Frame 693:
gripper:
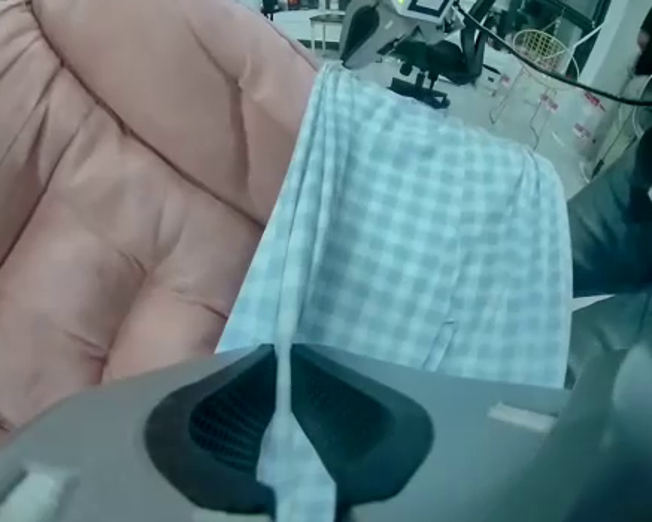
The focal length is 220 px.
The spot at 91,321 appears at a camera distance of 151 millimetres.
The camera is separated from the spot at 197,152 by 211 millimetres.
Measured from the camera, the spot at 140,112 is 157 millimetres away.
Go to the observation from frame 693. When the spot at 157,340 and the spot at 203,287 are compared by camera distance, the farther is the spot at 203,287.
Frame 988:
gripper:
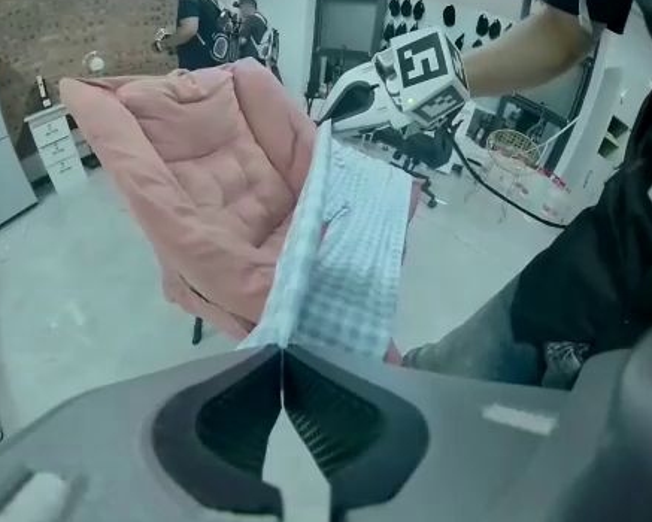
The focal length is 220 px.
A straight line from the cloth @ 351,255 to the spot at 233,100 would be 557 millimetres long.
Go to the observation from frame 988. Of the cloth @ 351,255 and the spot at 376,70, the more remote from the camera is the cloth @ 351,255.
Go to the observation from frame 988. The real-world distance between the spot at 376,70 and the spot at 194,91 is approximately 438 millimetres.
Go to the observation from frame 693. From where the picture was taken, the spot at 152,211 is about 196 millimetres away.
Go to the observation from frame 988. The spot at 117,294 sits 771 millimetres from the camera.
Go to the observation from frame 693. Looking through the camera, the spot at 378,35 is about 195 millimetres away.
